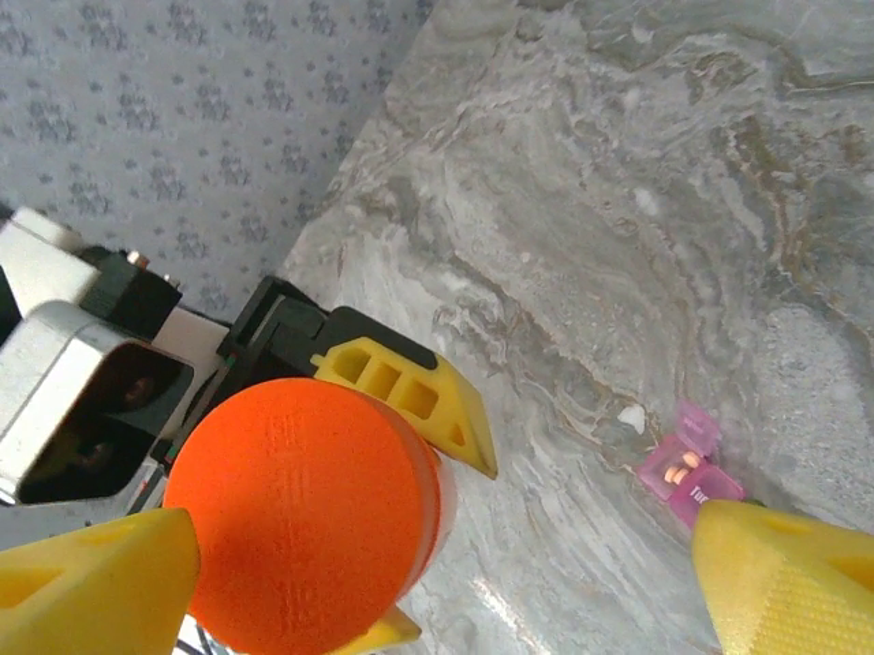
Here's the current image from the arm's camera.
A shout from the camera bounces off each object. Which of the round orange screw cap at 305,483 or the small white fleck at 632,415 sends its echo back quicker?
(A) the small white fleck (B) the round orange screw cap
(B) the round orange screw cap
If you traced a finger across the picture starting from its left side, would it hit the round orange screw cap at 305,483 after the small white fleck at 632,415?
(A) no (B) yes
(A) no
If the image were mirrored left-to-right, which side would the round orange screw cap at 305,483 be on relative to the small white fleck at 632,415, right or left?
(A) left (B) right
(B) right
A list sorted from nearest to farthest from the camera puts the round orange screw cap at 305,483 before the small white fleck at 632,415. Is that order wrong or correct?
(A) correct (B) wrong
(A) correct
